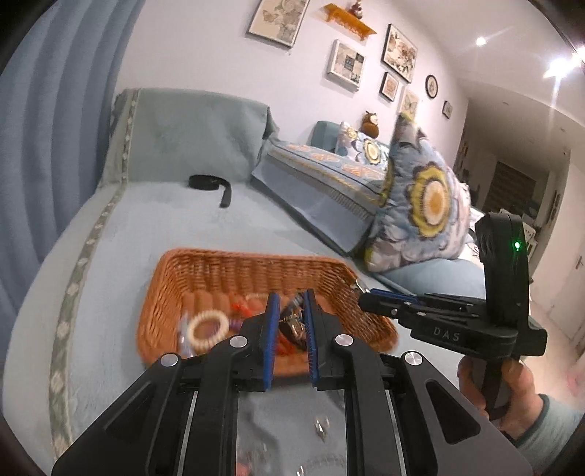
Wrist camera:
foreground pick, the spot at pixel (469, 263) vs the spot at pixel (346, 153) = the spot at pixel (469, 263)
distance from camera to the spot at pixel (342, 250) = 0.595 metres
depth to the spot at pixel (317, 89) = 1.225 metres
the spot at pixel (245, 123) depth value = 0.993 metres
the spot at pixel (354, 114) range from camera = 1.458 metres
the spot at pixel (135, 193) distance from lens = 0.664 metres
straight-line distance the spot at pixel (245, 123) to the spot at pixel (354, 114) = 0.921 metres
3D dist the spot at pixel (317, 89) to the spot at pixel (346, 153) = 0.503 metres
